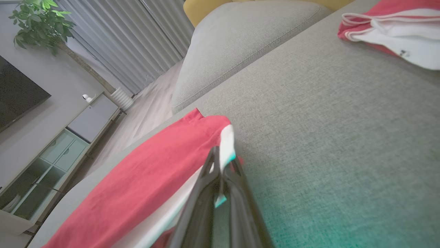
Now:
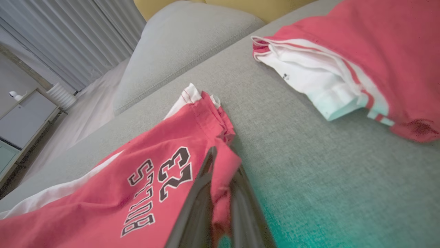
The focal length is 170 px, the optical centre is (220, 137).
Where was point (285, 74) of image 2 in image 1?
[403, 51]
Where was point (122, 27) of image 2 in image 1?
[172, 34]
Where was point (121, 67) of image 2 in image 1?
[171, 71]
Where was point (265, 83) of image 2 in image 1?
[367, 65]
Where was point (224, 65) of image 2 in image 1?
[300, 52]
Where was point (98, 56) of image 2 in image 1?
[152, 63]
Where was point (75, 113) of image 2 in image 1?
[132, 113]
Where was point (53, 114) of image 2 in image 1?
[115, 114]
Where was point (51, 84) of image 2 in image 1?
[114, 88]
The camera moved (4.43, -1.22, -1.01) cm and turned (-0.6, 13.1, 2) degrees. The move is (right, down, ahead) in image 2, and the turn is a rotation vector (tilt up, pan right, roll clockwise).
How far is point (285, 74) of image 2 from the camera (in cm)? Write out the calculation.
Match in image 1: (403, 51)
Lens distortion: too large to triangulate
Depth by eye ≈ 15.6 cm
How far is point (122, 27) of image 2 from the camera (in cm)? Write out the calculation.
Match in image 1: (172, 34)
Lens distortion: small
With the camera's turn undone = (172, 34) rotated by (0.6, -13.1, -2) degrees = (122, 23)
Parallax in y = 23 - 27 = -4 px, too small to triangulate
Depth by eye ≈ 283.4 cm
